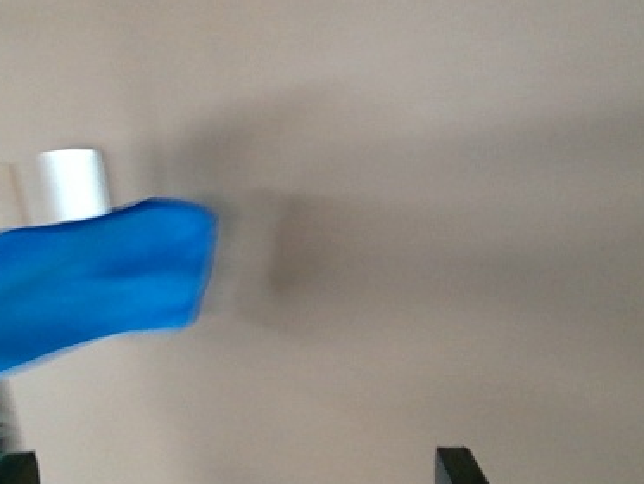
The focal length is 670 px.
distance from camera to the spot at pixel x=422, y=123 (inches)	18.8
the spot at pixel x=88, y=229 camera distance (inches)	22.6
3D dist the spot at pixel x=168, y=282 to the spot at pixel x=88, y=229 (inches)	3.4
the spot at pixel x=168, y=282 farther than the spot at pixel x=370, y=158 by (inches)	3.4
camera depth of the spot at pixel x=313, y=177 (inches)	22.3
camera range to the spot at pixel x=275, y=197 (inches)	23.9
